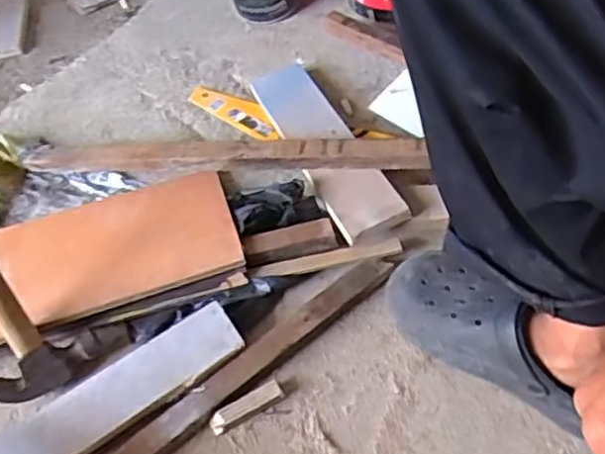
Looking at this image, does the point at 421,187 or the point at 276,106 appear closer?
the point at 421,187

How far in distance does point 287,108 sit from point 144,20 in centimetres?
32.4

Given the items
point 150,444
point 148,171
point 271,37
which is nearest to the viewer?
point 150,444

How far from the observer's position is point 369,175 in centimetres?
81.2

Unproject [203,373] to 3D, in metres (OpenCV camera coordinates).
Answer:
(-0.102, 0.148, 0.717)

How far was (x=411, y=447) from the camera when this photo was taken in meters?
0.69

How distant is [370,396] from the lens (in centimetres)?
72.0

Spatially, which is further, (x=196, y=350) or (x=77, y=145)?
(x=77, y=145)

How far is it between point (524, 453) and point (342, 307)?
9.02 inches

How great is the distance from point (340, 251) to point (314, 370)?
0.14 m

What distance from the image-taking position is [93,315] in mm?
751

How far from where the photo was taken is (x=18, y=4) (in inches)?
45.73

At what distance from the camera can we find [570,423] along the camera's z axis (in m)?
0.65

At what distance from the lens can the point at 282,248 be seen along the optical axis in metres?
0.79

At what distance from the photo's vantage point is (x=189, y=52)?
1012mm

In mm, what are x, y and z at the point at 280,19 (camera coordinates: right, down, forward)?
(-35, -331, 1035)

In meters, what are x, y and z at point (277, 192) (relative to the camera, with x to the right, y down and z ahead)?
(-0.029, -0.042, 0.787)

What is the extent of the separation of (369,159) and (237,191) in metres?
0.17

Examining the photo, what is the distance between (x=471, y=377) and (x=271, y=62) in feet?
1.76

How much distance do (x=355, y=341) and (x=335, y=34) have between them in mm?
483

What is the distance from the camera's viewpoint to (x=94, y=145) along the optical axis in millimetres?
919

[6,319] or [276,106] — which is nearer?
[6,319]

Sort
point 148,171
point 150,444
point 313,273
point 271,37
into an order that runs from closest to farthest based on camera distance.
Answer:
point 150,444 → point 313,273 → point 148,171 → point 271,37
